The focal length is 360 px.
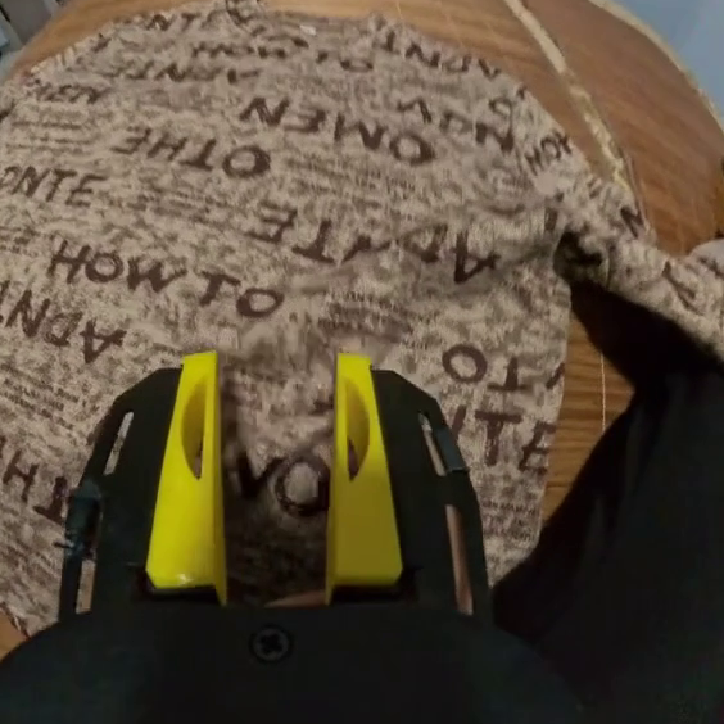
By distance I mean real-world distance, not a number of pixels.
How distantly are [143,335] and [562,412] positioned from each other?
0.988 feet

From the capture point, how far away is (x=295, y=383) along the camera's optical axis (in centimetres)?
21.7

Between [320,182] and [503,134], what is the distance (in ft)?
0.607

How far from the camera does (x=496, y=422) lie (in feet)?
0.751

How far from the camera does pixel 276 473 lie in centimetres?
20.3

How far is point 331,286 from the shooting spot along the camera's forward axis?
23.4cm

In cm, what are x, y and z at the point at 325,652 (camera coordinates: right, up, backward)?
(-0.3, -4.3, -4.3)

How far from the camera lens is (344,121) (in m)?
0.272

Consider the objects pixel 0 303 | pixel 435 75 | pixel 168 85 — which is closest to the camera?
pixel 0 303

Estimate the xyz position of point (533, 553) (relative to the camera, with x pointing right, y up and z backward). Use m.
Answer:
(0.122, -0.125, -0.213)

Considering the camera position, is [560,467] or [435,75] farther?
[435,75]

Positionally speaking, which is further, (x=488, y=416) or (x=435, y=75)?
(x=435, y=75)

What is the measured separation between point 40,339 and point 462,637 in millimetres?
292

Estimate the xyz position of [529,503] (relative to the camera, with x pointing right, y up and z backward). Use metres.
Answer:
(0.114, -0.090, -0.219)

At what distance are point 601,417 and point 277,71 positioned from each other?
416 mm

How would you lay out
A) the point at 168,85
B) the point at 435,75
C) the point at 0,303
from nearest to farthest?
the point at 0,303 → the point at 168,85 → the point at 435,75

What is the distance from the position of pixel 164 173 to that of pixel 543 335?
312 mm

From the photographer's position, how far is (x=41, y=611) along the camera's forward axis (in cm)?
14.6

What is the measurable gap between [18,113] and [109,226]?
0.239 meters

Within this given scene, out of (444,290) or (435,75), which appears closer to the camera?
(444,290)

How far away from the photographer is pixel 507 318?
249 millimetres

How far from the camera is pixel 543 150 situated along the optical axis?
0.959ft

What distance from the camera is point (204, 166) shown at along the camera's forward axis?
243 mm
